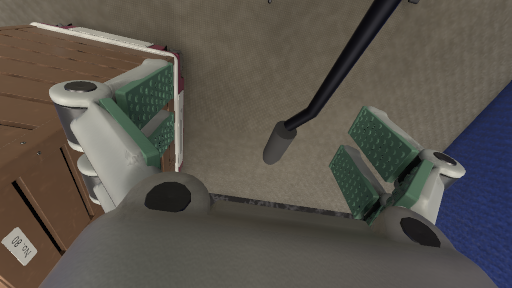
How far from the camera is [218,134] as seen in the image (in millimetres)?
1145

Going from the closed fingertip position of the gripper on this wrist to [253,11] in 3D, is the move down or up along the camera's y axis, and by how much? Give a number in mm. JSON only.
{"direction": "up", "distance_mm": 525}

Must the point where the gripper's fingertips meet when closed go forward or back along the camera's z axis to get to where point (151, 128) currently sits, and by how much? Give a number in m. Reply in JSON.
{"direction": "back", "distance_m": 0.024}

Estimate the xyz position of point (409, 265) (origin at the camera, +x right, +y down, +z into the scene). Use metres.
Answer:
(0.028, 0.022, 0.036)

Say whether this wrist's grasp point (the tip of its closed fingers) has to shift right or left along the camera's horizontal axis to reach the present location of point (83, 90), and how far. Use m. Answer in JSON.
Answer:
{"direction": "left", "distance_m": 0.059}

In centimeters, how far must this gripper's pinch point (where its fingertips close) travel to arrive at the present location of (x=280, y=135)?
17.4

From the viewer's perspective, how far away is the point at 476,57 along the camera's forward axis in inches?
35.62

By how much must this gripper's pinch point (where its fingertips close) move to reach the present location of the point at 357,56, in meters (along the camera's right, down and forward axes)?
(0.091, -0.069, 0.058)

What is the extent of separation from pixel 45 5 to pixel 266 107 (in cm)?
100.3

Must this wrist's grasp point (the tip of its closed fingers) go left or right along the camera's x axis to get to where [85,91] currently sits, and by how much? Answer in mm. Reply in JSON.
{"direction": "left", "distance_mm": 59}

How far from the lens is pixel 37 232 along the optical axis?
0.310 metres

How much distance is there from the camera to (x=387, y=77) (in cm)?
95.7

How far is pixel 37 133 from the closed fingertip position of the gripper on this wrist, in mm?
373

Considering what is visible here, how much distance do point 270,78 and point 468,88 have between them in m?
0.991

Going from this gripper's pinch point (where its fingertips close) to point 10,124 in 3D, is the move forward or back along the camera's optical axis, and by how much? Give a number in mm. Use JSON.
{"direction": "forward", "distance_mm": 182}

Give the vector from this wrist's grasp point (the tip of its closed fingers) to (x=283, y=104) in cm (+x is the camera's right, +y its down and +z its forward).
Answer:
(13.9, -19.3, 90.9)

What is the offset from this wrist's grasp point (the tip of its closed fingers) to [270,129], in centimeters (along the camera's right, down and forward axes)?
(7.8, -6.9, 99.7)

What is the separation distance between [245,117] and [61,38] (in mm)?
754

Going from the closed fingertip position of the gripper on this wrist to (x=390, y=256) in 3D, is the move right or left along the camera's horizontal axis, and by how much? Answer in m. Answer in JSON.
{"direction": "right", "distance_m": 0.020}

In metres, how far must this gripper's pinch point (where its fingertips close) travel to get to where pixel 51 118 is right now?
0.406
